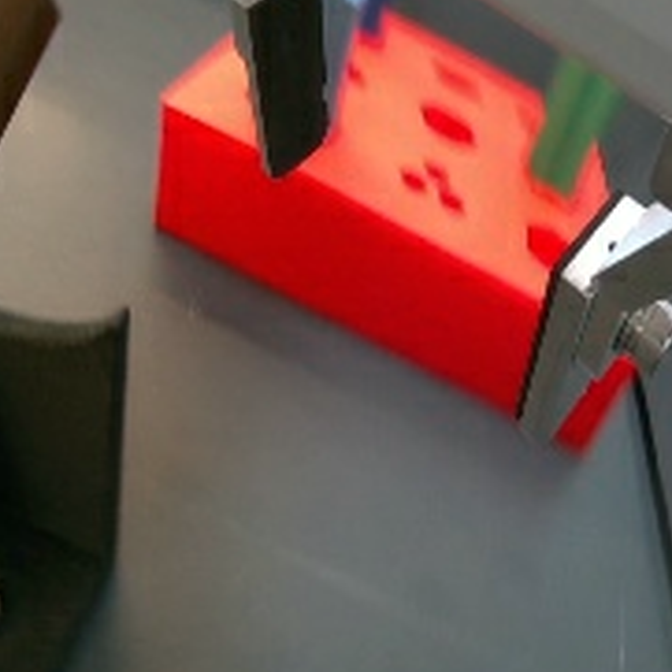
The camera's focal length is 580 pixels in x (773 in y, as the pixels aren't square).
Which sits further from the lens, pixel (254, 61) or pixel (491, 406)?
Farther: pixel (491, 406)
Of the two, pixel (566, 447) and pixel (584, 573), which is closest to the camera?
Pixel (584, 573).
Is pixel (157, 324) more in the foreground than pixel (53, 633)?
nope
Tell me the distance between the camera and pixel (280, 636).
183 mm or so.
